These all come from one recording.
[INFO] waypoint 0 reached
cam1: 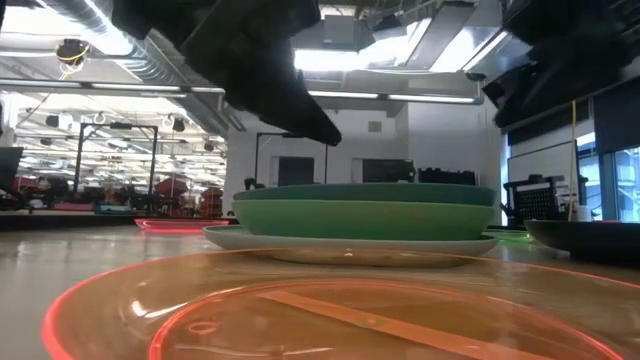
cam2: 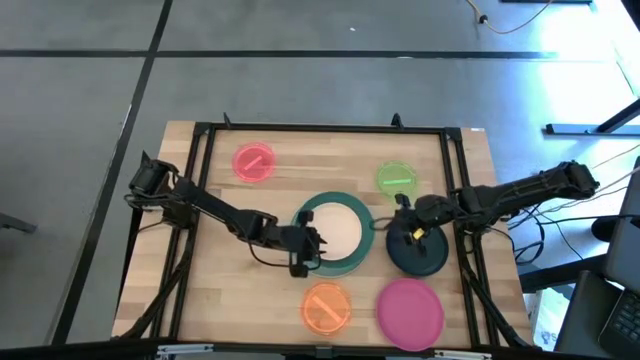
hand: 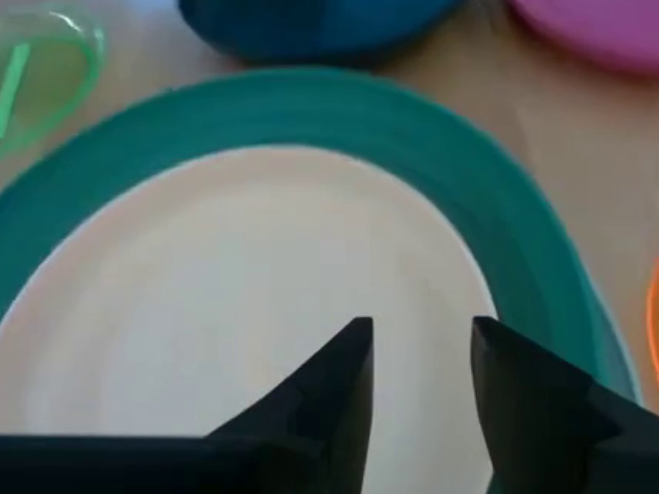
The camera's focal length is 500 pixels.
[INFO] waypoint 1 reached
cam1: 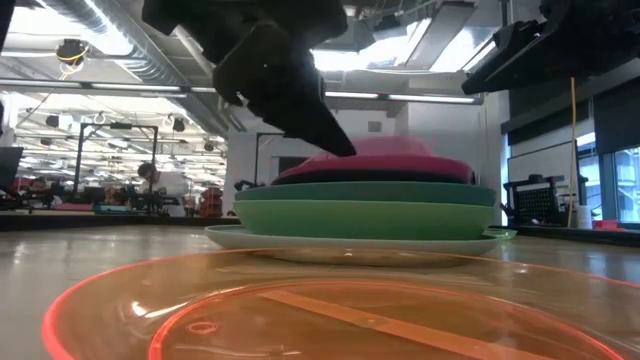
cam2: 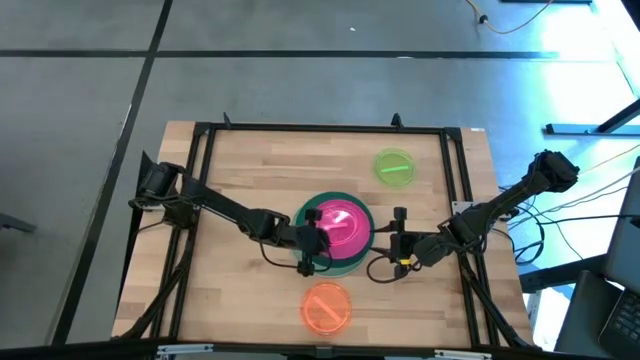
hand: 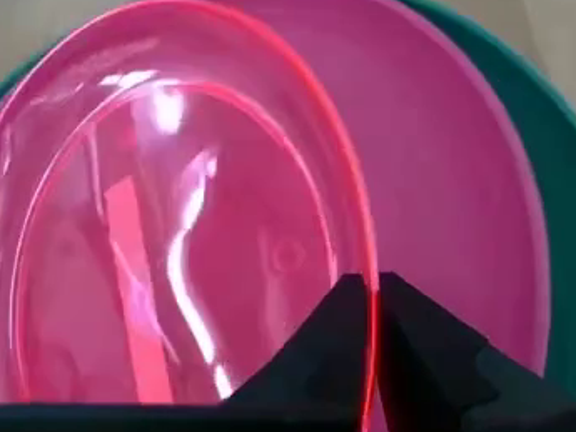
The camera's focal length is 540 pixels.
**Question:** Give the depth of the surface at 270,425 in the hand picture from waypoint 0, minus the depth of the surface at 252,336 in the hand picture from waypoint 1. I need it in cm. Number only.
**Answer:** -8.4

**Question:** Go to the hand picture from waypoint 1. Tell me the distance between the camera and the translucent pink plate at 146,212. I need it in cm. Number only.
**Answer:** 16.1

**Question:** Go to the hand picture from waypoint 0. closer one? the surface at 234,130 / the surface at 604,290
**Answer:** surface at 604,290

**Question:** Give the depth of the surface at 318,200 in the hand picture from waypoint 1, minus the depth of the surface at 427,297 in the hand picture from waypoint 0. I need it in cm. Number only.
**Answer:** -6.0

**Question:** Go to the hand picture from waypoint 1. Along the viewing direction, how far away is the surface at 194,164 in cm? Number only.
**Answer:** 15.6

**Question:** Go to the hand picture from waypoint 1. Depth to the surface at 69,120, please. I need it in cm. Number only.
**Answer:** 17.3

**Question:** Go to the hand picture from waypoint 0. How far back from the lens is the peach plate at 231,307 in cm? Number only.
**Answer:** 22.3

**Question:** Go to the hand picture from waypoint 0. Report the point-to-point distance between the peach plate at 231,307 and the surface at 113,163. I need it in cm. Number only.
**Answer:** 8.7

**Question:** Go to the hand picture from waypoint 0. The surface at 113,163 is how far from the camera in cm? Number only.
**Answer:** 23.7

